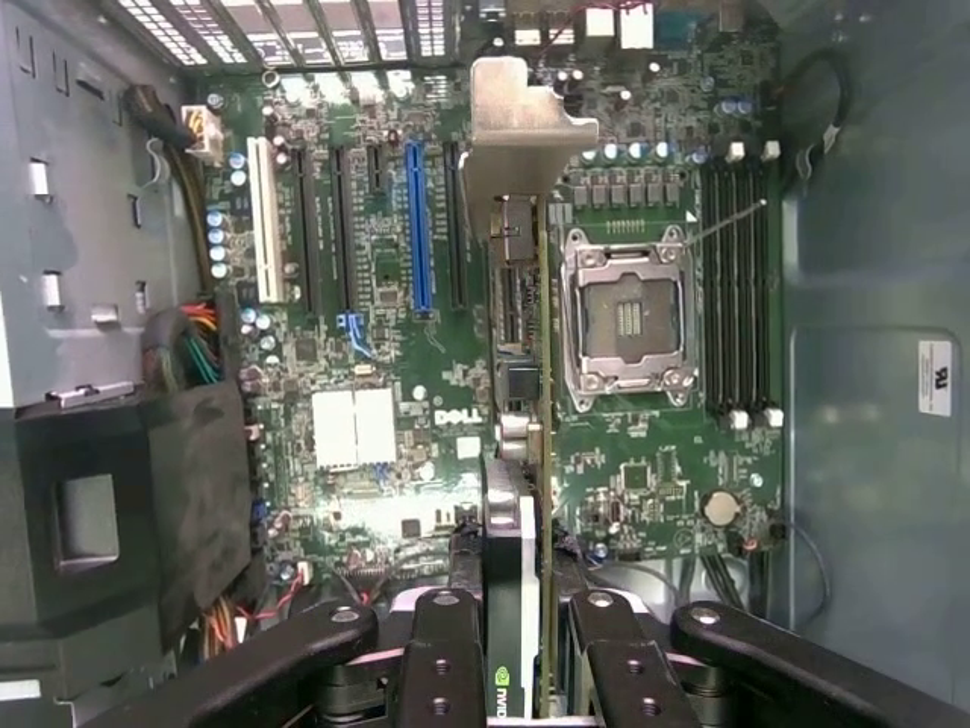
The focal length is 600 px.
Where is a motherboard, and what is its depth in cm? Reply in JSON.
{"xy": [362, 425], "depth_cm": 33.3}
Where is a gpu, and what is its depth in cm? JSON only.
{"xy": [520, 501], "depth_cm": 13.4}
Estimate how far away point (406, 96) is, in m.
0.33
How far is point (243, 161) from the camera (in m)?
0.32
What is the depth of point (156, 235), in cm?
28.6
